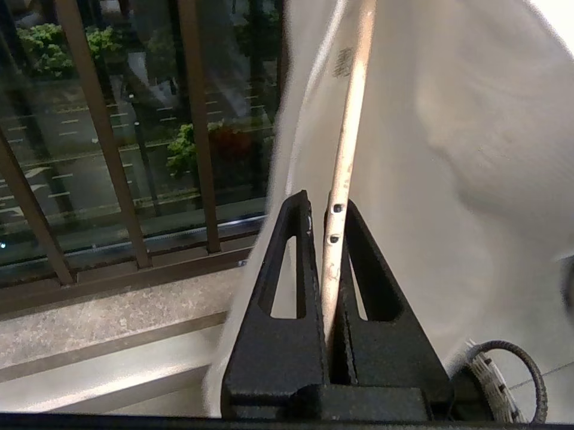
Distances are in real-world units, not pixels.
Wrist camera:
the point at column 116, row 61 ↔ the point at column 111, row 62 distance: 0.6 centimetres.
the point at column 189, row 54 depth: 47.2 centimetres.
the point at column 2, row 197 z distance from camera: 53.1 centimetres.
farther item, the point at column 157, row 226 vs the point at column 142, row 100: The point at column 157, row 226.
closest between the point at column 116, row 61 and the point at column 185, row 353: The point at column 116, row 61.
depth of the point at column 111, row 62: 46.1 centimetres.
